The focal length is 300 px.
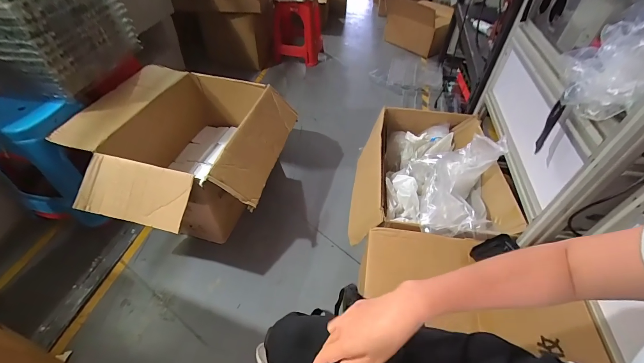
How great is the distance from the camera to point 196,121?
1.443 metres

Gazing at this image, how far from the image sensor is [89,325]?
1.015 meters

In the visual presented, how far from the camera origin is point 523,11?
92.4 cm

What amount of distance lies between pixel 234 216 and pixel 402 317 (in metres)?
0.958

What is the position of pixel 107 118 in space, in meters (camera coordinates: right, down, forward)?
(-0.789, -0.230, 1.087)

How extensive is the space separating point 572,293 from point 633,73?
1.425 feet

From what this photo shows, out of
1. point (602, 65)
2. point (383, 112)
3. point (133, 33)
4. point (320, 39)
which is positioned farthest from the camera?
point (320, 39)

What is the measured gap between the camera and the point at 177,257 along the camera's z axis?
1.188 meters

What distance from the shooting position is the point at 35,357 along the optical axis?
79.5cm

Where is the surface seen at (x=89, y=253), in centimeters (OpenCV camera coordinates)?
(-93.3, 29.0, 118.8)

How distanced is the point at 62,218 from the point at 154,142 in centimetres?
44.5

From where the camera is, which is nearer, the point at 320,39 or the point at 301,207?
the point at 301,207

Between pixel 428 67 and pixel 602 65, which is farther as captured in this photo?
pixel 428 67

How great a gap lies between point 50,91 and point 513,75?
1663 mm

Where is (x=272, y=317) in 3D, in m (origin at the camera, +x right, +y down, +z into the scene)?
(-0.176, 0.482, 1.050)

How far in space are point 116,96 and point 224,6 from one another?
0.914 metres

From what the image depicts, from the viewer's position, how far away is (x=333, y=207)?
1474mm

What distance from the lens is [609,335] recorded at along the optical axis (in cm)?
54.1

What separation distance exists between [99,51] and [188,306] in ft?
3.385

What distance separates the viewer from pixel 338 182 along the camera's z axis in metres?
1.519

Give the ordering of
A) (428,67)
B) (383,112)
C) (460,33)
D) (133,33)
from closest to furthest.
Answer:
(383,112)
(133,33)
(460,33)
(428,67)

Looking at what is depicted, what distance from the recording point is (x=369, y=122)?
1.813m

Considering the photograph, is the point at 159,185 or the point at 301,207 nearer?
the point at 159,185
